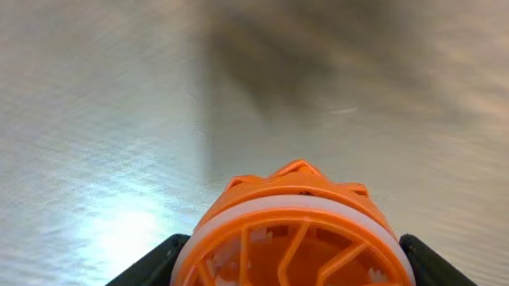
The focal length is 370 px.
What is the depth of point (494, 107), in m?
0.180
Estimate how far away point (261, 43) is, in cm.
15.8
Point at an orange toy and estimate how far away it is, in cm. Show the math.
Position in the image: (293, 261)
Opposite edges: (186, 244), (397, 244)
Size in pixels = 397 - 186 = 211 px
Real size: about 4.2 cm
Depth = focal length * real size / size in pixels = 370 * 4.2 / 211 = 7.4 cm
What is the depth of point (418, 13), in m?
0.168
